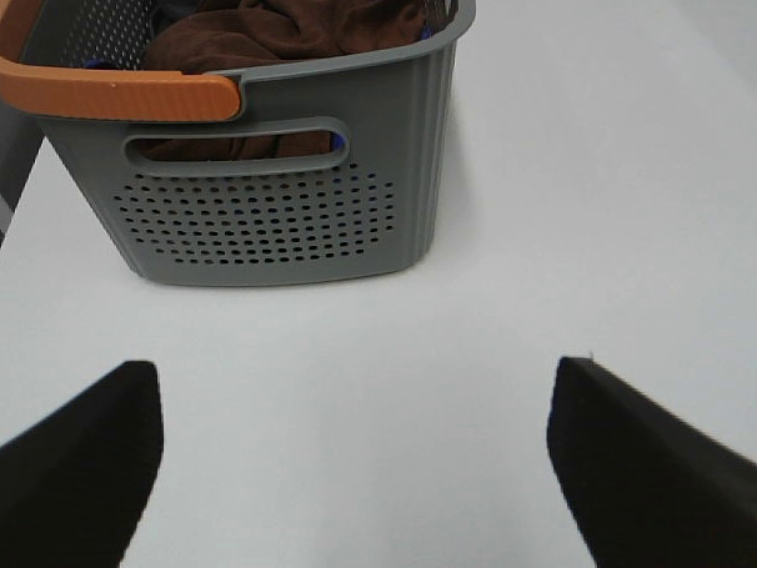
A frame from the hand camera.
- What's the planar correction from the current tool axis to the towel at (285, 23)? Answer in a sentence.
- Centering the claw on the towel at (285, 23) means moving it 4.9 cm to the left and 6.0 cm up.
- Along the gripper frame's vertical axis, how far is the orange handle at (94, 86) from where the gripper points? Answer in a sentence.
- The gripper's vertical error to the orange handle at (94, 86), expressed in its own frame, is 3.5 cm up.
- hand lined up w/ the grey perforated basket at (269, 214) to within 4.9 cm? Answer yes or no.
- no
